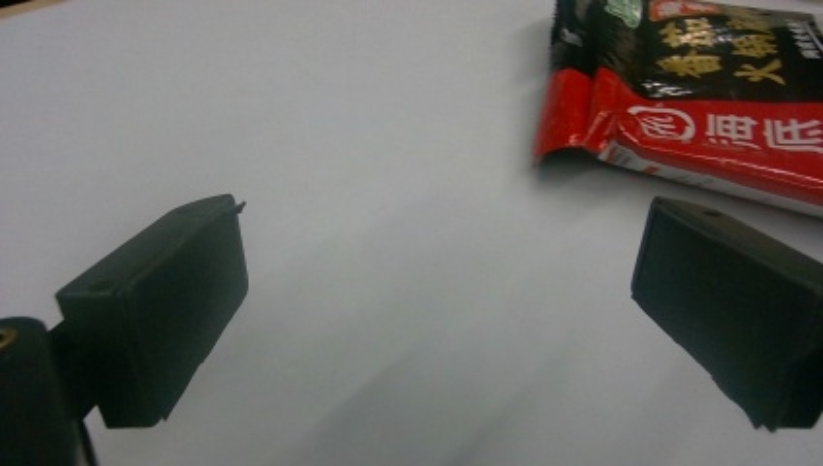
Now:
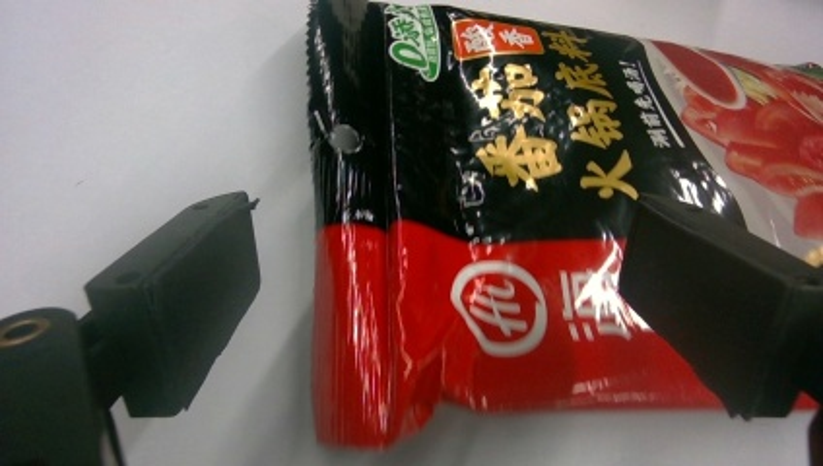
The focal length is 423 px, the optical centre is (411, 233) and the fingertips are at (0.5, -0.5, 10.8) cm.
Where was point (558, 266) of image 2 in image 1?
[708, 112]
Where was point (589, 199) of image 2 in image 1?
[740, 82]
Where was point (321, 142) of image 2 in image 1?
[557, 41]
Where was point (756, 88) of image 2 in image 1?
out of view
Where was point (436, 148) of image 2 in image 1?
[629, 54]
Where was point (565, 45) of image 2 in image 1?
[739, 12]
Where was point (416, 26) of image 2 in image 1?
[625, 1]
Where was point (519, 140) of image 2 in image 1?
[690, 56]
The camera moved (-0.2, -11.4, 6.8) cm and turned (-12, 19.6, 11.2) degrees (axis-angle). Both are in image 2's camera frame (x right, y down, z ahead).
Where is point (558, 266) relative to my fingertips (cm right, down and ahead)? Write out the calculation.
Match in image 1: (708, 112)
Lens distortion: small
Without the rotation = (708, 112) rotated by (12, -19.6, -11.2) degrees = (511, -4)
Disparity in y = -4 - 266 = -270 px
Pixels from centre = -4 - 233 = -237 px
Depth = (focal length · move down - pixels from centre · move ahead) / disparity = (423 · (-11.4) - (-237) · 6.8) / (-270) = (-4822.2 - (-1611.6)) / (-270) = -3210.6 / (-270) = 11.9 cm
Right of the camera = (x - centre x) · depth / focal length = (558 - 411) · 11.9 / 423 = 4.1 cm
Down from the camera = (y - centre y) · depth / focal length = (266 - 233) · 11.9 / 423 = 0.9 cm
Offset = (right, down, depth) - fingertips = (4.1, 0.9, 11.9) - (0.5, -0.5, 10.8) = (3.6, 1.4, 1.1) cm
Between the fingers? maybe
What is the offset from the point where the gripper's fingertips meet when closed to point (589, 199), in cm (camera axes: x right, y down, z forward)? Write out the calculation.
Match in image 1: (740, 82)
Lens distortion: small
Without the rotation = (740, 82) rotated by (12, -19.6, -11.2) degrees = (534, -36)
Disparity in y = -36 - 199 = -235 px
Pixels from centre = -36 - 233 = -269 px
Depth = (focal length · move down - pixels from centre · move ahead) / disparity = (423 · (-11.4) - (-269) · 6.8) / (-235) = (-4822.2 - (-1829.2)) / (-235) = -2993 / (-235) = 12.7 cm
Right of the camera = (x - centre x) · depth / focal length = (589 - 411) · 12.7 / 423 = 5.3 cm
Down from the camera = (y - centre y) · depth / focal length = (199 - 233) · 12.7 / 423 = -1.0 cm
Offset = (right, down, depth) - fingertips = (5.3, -1.0, 12.7) - (0.5, -0.5, 10.8) = (4.8, -0.5, 1.9) cm
Between the fingers? no
